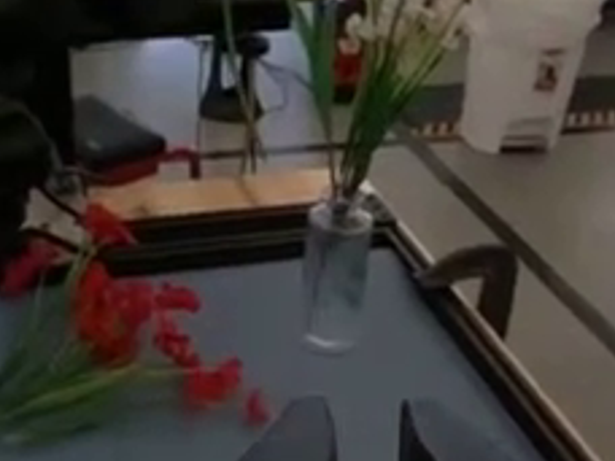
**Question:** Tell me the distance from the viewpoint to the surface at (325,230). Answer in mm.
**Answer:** 674 mm

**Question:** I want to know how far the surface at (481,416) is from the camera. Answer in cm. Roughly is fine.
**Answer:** 66 cm

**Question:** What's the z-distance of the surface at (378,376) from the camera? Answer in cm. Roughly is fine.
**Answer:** 69 cm

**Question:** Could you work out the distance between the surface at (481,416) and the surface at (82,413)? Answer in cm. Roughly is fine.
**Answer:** 30 cm

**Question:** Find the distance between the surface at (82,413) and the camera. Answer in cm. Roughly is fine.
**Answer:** 62 cm

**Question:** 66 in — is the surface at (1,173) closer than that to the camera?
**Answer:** Yes

